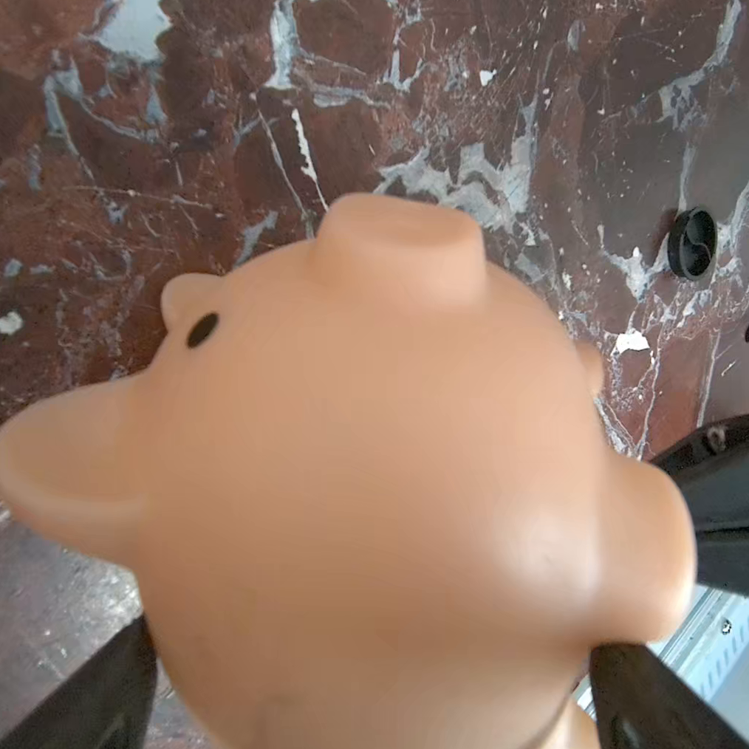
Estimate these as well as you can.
[request] Which way, up or down in the wrist camera picture, should the jaws move so they point straight at the piggy bank?
[reply] For the jaws to point directly at the piggy bank, the camera frame direction is up.
[request] Please tell me the depth of the piggy bank as seen from the camera. (in inches) A rough figure will do.
[reply] The distance from the camera to the piggy bank comes out to 3 inches.
